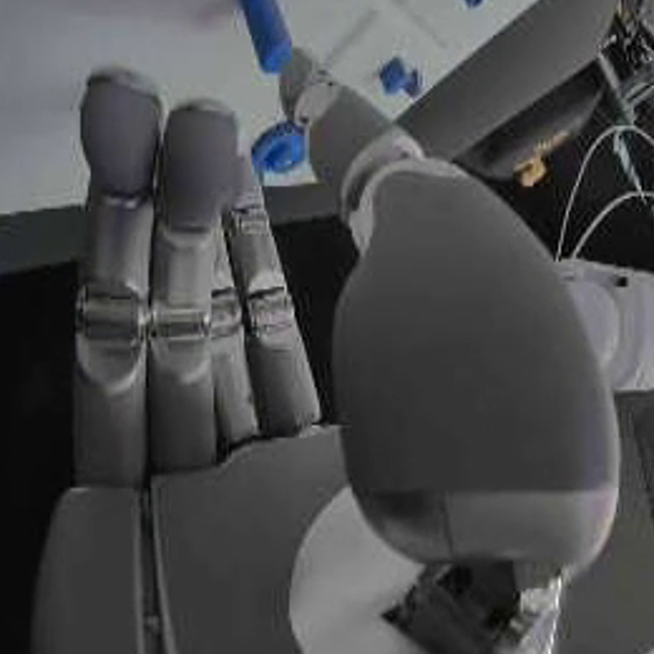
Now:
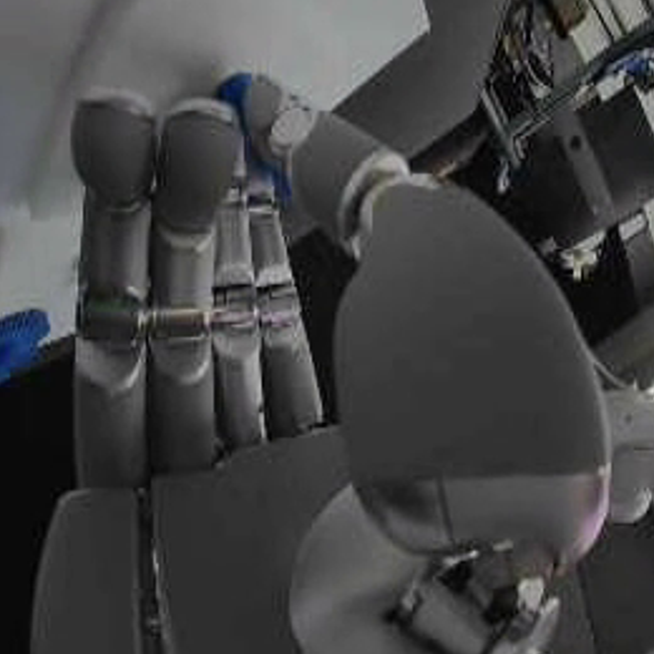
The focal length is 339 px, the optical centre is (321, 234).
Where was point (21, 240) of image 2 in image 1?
[372, 32]
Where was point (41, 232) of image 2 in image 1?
[384, 31]
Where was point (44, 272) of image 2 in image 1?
[351, 79]
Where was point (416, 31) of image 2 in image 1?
out of view
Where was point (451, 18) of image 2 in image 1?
out of view
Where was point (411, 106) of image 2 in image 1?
[564, 28]
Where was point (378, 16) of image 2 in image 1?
out of view
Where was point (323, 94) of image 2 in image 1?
out of view
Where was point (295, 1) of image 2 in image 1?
out of view
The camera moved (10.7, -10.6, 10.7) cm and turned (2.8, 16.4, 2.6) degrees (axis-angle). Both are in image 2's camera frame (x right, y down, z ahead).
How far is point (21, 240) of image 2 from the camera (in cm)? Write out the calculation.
Same point in image 1: (372, 32)
Lens distortion: too large to triangulate
Depth by eye ≈ 12.2 cm
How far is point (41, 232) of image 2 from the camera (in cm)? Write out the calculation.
Same point in image 1: (384, 31)
Lens distortion: too large to triangulate
Depth by eye ≈ 12.9 cm
